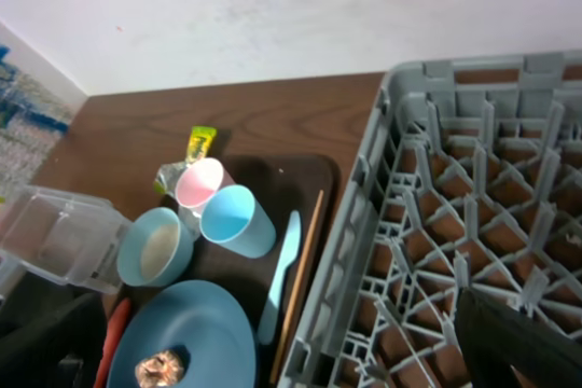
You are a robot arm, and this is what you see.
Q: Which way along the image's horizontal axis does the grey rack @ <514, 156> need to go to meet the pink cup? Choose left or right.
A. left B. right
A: A.
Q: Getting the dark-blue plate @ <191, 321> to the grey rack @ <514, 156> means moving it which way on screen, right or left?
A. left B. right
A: B.
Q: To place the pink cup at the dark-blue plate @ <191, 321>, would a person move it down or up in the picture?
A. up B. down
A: B.
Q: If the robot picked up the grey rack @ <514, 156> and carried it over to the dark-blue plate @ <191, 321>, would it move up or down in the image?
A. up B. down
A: B.
